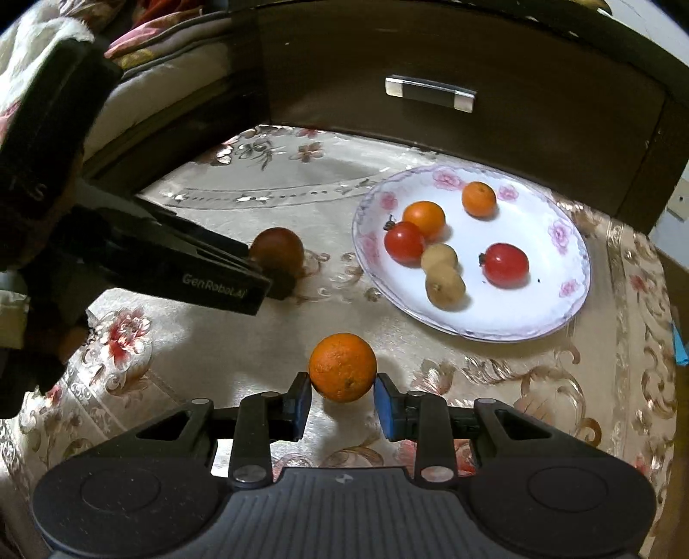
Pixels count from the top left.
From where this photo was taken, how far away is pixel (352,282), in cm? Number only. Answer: 23.4
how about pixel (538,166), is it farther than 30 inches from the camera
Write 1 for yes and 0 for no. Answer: 0
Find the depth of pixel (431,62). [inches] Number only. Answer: 9.3
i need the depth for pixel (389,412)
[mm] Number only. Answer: 100
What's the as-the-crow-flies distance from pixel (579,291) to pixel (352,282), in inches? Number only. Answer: 6.4
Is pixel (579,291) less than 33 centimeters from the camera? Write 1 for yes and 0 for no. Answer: 1
